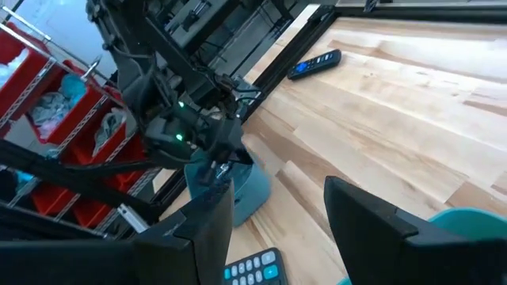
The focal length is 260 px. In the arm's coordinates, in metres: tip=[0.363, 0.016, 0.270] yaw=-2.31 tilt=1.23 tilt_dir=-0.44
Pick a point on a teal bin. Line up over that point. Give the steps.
Teal bin: pixel (472, 222)
Going straight down, the gripper lands: below the image
Offset right in the image ≈ 0.064 m
Offset up in the image ≈ 0.047 m
Image right, in the arm's axes = (cos(yaw), sin(yaw)) = (cos(-2.31), sin(-2.31)) = (-0.674, -0.739)
Image up, in the arm's axes = (-sin(yaw), cos(yaw)) = (0.739, -0.674)
Move = offset right × image right + offset up × image up = 0.064 × (-0.674, -0.739) + 0.047 × (0.739, -0.674) = (-0.008, -0.079) m
Goal = tip + move = (0.363, 0.016) + (-0.008, -0.079) = (0.355, -0.063) m
Distance to move = √((-0.008)² + (-0.079)²) = 0.079 m
Already lined up (within 0.02 m)? 0.079 ≥ 0.02, so no
